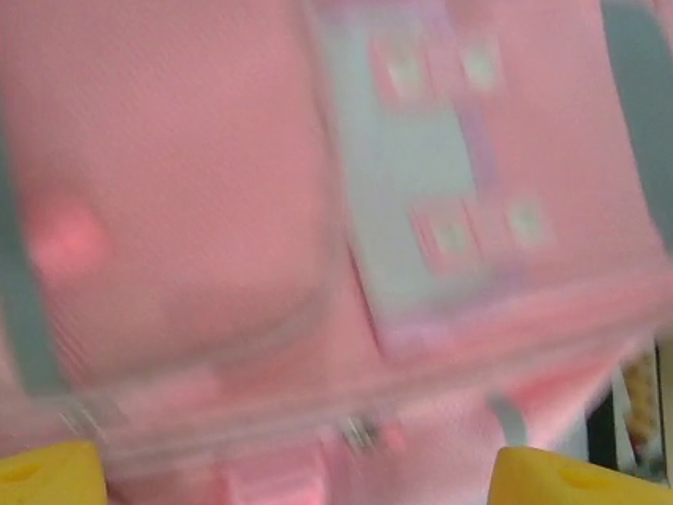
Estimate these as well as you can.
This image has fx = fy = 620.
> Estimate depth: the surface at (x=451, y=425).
0.24 meters.
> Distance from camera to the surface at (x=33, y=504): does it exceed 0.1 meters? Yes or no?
No.
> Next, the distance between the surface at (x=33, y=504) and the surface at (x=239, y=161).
0.11 meters.
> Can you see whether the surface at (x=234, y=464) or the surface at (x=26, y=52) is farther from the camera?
The surface at (x=234, y=464).
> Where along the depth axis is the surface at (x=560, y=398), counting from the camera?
0.26 meters.
